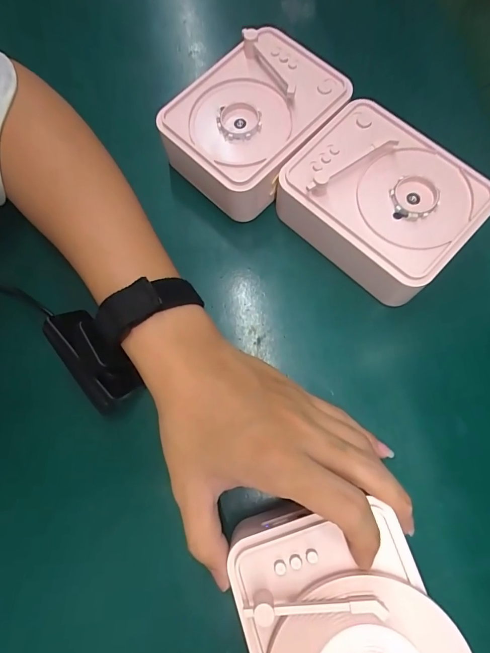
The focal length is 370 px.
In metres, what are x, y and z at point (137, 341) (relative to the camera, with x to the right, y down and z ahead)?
(-0.065, 0.009, 0.226)

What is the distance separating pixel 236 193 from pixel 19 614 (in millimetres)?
319

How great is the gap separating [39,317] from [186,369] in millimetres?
138

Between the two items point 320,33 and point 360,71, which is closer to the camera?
point 320,33

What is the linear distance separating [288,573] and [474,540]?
0.128 metres

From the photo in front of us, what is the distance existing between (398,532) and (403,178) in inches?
8.61

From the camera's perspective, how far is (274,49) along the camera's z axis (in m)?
0.291

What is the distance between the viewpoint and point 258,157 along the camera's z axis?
26.1 centimetres

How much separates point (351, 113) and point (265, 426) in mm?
230

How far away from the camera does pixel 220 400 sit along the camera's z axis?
214mm

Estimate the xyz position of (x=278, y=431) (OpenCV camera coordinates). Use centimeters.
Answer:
(1.8, 5.7, 20.2)

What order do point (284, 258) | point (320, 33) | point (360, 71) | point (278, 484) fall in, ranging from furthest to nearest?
point (360, 71) → point (320, 33) → point (284, 258) → point (278, 484)

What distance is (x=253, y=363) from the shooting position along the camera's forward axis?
24.6 cm

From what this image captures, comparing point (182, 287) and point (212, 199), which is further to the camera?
point (212, 199)

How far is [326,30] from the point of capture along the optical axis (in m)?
0.424

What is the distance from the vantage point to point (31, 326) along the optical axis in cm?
28.3

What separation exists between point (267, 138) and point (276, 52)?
3.26 inches

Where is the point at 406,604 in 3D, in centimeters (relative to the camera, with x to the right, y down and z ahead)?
(8.2, 14.1, 18.8)

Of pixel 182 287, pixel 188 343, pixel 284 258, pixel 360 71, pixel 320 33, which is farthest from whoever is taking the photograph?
pixel 360 71

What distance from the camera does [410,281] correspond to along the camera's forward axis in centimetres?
23.8

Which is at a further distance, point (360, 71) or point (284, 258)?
point (360, 71)

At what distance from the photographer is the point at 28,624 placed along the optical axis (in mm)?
246

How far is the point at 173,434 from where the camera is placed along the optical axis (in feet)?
0.716
